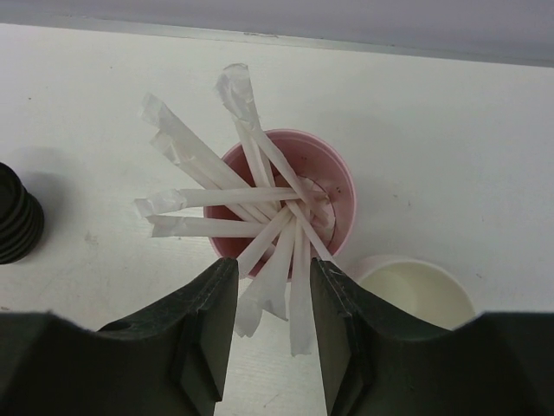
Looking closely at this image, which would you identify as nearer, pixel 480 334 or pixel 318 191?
pixel 480 334

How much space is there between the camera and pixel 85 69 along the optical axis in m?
0.419

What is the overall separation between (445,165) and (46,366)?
40.9 cm

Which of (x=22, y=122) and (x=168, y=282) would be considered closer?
(x=168, y=282)

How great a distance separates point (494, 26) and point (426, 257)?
0.850 feet

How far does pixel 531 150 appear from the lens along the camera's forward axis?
0.373m

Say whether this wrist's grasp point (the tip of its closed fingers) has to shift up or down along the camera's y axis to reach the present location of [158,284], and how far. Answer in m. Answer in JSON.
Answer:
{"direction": "down", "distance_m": 0.069}

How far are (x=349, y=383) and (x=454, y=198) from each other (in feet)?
1.157

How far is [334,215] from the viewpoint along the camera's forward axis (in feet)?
1.203

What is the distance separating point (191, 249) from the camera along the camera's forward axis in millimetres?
385

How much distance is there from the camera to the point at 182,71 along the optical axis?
0.411 m

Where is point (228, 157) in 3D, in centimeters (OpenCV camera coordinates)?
(-3.2, -3.4, 23.4)

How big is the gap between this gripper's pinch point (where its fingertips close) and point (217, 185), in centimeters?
9.0

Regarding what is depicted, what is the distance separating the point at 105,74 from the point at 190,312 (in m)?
0.428

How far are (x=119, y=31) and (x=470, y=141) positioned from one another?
17.37 inches

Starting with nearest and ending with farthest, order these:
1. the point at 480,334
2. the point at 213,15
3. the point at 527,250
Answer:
the point at 480,334, the point at 527,250, the point at 213,15

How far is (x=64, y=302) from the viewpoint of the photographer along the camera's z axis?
388 mm

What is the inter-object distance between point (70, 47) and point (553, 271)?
61.8cm

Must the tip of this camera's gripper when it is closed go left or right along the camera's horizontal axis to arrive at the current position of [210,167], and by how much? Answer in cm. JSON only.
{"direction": "left", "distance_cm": 3.8}

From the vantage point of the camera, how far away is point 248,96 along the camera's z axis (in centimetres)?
19.1

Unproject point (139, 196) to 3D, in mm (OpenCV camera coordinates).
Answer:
(-158, -12, 396)

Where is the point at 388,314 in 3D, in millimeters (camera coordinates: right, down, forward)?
(27, 26, 82)

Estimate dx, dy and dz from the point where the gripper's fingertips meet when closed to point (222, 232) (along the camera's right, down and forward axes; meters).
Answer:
(-0.032, -0.002, 0.078)

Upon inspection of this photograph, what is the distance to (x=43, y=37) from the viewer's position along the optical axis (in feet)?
1.404

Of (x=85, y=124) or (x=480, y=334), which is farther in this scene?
(x=85, y=124)

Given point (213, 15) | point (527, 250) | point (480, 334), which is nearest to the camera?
point (480, 334)

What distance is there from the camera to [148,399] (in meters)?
0.055
